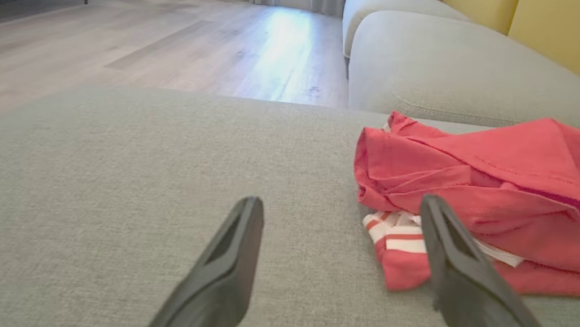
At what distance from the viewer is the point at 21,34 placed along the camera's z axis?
6.429 ft

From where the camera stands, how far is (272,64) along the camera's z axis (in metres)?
1.99

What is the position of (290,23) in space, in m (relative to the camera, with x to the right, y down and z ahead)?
(0.009, -1.027, 2.967)

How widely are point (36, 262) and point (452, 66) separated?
2.498ft

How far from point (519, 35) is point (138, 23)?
6.646 feet

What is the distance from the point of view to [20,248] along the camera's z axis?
0.765ft

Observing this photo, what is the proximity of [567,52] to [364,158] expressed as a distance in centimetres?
115.6

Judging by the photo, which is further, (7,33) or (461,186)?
(7,33)

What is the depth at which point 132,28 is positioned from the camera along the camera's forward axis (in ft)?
7.44

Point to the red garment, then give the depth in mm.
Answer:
(534,208), 211 mm

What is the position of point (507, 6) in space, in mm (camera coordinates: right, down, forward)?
(898, -653, 1564)

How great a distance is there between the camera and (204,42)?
2.20m

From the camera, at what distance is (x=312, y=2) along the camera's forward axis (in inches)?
140.15

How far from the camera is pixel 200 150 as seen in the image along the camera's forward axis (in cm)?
34.1

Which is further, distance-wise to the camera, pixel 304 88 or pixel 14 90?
pixel 304 88

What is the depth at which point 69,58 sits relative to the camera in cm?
173.3

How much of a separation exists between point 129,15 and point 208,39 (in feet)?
2.18
